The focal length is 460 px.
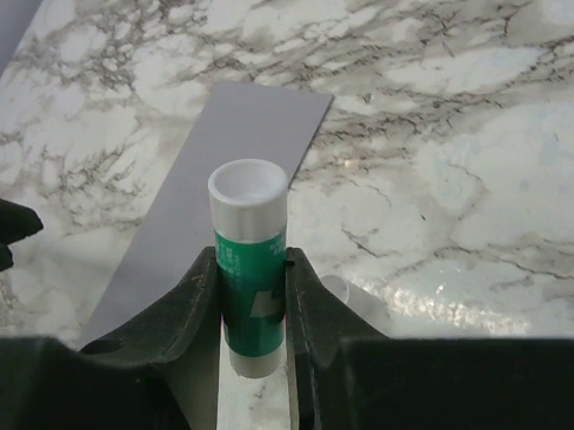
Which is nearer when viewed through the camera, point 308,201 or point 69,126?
point 308,201

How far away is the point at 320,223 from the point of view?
0.806 ft

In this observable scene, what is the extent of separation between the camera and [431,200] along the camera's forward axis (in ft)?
0.71

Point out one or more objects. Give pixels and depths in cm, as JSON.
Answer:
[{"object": "glue stick", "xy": [247, 197], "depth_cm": 10.9}]

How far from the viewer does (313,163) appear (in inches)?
10.36

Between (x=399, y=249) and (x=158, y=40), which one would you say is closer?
(x=399, y=249)

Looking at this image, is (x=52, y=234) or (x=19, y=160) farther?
(x=19, y=160)

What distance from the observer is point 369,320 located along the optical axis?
212mm

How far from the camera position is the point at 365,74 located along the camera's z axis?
267 mm

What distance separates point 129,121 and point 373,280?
27.3 centimetres

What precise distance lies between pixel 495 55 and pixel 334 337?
19.8cm

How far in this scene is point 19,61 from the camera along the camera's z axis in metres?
0.63

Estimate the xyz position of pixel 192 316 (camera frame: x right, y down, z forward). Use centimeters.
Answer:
(-1.9, 2.1, 9.4)

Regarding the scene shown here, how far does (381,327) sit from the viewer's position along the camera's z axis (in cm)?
20.7

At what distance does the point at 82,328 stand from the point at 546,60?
0.32m

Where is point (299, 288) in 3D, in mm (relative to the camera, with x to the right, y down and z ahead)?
(3, 17, 111)

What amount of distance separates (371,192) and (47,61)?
50.9 centimetres

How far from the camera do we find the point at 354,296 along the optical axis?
0.22 m
